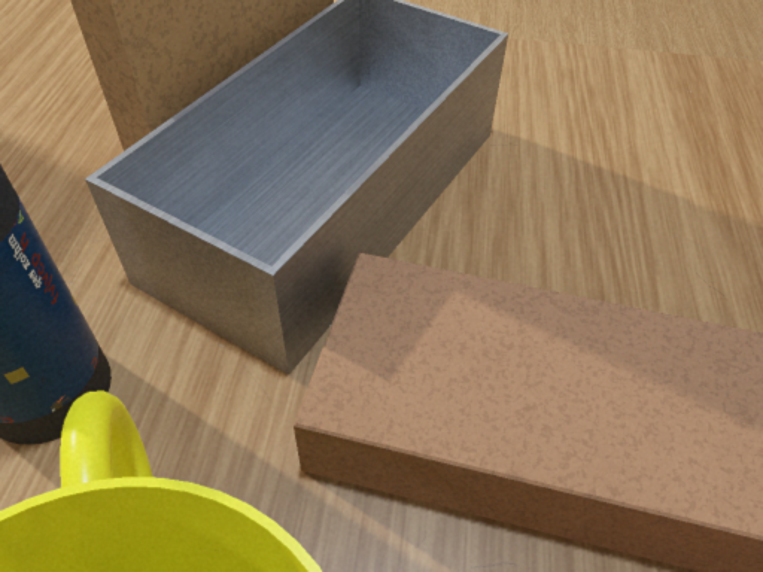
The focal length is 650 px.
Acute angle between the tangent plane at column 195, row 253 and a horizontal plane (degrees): 90 degrees
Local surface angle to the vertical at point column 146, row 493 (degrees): 1 degree
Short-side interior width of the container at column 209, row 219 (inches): 2.9 inches
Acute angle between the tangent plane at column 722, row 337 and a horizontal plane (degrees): 0 degrees
